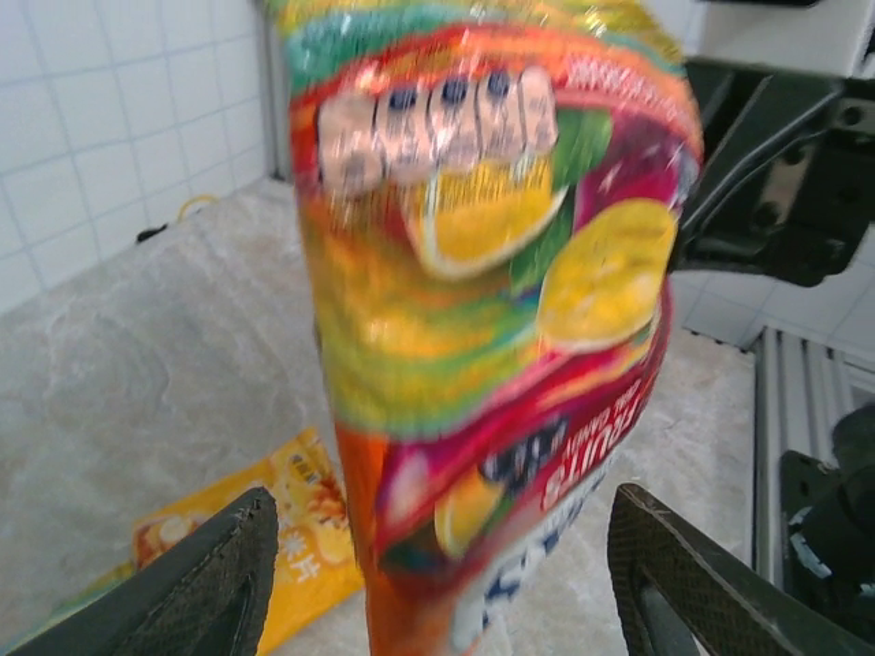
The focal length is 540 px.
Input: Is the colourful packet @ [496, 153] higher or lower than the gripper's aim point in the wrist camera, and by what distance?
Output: 60 millimeters up
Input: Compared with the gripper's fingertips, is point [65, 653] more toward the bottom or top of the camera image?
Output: bottom
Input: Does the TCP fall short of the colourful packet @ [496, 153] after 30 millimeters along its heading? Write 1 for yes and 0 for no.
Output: 0
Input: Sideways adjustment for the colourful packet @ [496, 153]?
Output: 8 millimeters to the right
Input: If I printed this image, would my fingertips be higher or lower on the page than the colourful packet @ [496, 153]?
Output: lower
